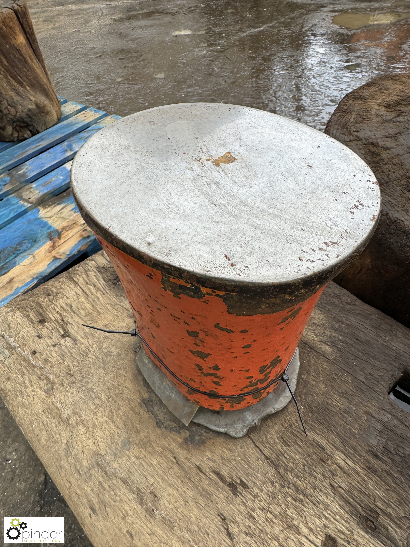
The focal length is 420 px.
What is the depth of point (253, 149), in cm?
49.0
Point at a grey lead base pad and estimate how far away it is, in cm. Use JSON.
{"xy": [212, 417], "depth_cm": 61.7}
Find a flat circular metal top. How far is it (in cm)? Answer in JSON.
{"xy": [226, 192], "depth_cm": 43.2}
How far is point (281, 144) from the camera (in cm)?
49.9
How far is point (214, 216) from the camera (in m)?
0.411
